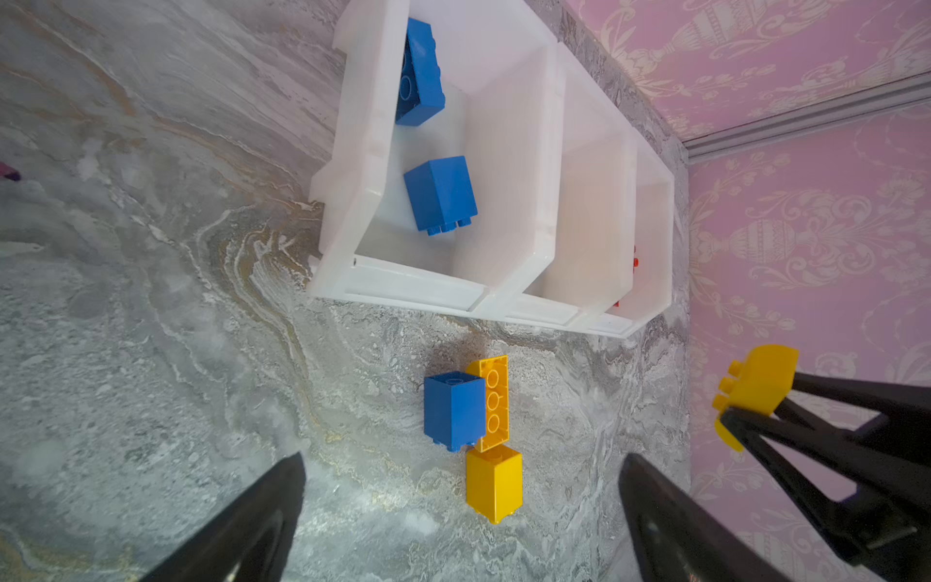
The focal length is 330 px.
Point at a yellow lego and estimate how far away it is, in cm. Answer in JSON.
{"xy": [496, 467], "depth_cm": 24.0}
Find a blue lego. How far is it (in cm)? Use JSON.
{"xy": [454, 391], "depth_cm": 21.6}
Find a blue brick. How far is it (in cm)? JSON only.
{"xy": [422, 100], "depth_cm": 20.1}
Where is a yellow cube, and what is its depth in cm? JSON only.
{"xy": [489, 368], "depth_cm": 25.7}
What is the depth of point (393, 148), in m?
0.224
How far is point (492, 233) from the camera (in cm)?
22.6
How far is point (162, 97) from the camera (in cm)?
14.8
